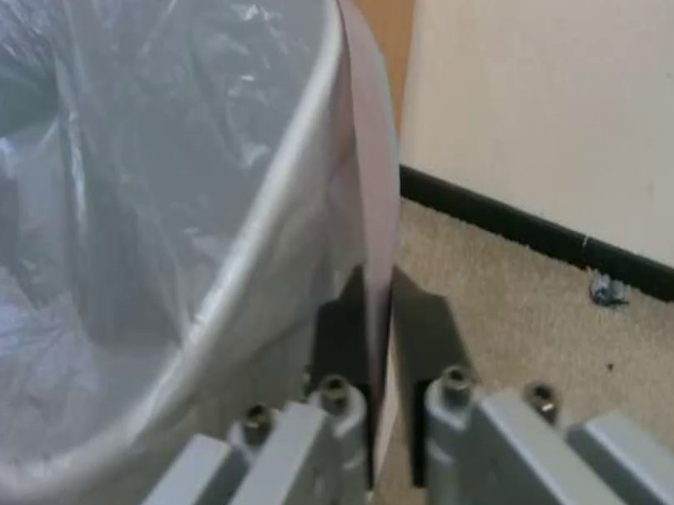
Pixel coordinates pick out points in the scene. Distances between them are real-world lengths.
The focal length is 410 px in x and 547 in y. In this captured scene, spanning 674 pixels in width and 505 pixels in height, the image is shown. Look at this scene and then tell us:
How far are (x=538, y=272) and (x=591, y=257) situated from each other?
99 millimetres

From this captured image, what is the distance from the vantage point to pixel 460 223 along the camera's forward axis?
2.506ft

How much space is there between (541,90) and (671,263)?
1.051 feet

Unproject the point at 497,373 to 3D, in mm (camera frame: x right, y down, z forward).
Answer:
(238, 135, 593)

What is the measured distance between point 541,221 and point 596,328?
16.6 cm

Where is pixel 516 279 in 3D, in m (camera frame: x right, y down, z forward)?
(0.310, 0.035, 0.692)

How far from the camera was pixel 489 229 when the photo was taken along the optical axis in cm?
75.7

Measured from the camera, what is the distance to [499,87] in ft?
2.14

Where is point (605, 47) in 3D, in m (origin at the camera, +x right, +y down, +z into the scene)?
(0.382, -0.220, 0.564)

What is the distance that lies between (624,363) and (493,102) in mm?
370

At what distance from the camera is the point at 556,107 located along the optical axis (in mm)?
632

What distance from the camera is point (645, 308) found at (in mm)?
666

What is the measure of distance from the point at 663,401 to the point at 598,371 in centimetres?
9.0

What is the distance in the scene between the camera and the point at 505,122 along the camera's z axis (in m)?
0.68

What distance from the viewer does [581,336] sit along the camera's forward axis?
63.4 cm

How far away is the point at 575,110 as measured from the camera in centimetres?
62.3

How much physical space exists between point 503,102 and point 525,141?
6.5 cm

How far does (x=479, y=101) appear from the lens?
677 millimetres
